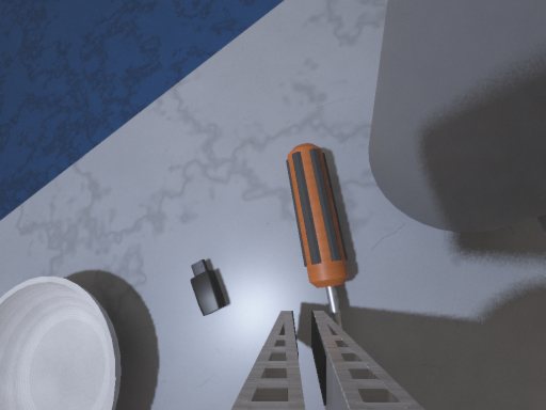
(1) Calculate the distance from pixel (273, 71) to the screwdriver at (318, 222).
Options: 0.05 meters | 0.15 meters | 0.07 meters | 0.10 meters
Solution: 0.10 meters
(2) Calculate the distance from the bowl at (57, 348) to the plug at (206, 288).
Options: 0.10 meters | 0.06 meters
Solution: 0.10 meters
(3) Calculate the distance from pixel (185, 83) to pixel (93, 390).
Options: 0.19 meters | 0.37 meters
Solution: 0.19 meters
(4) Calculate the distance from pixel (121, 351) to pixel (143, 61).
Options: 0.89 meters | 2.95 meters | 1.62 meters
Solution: 1.62 meters
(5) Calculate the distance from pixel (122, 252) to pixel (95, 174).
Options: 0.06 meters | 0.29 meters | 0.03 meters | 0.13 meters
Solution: 0.06 meters
